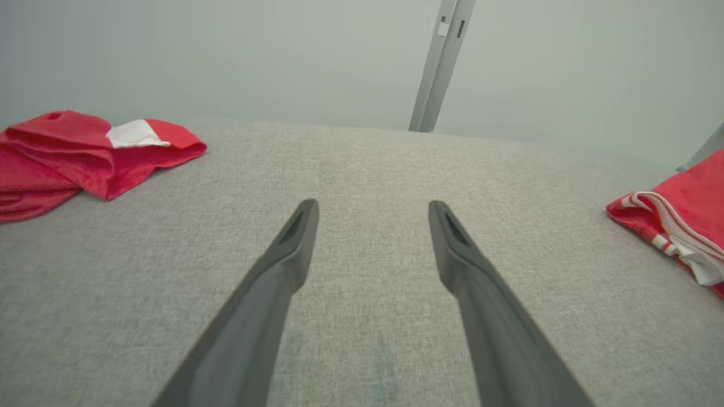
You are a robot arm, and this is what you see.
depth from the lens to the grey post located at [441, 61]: 25.0 in
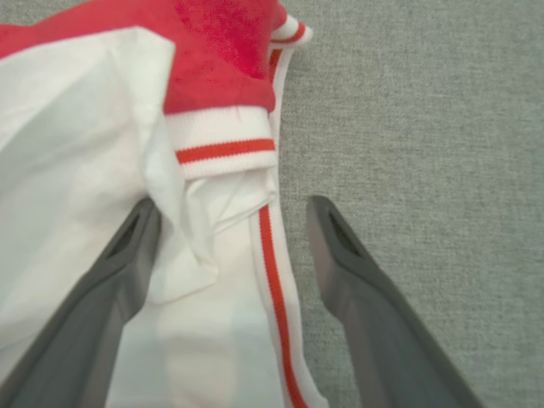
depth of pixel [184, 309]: 4.1 in
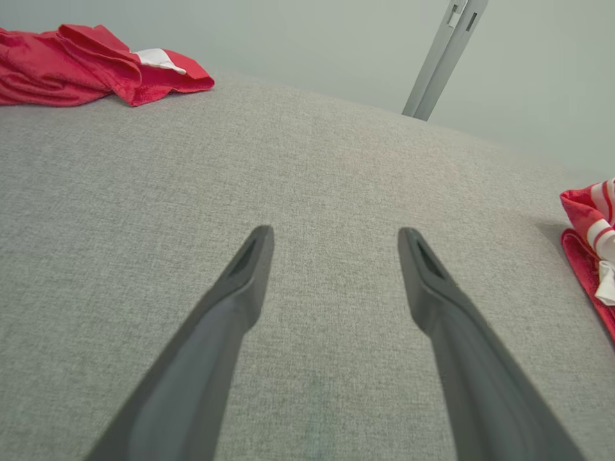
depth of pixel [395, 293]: 7.7 in
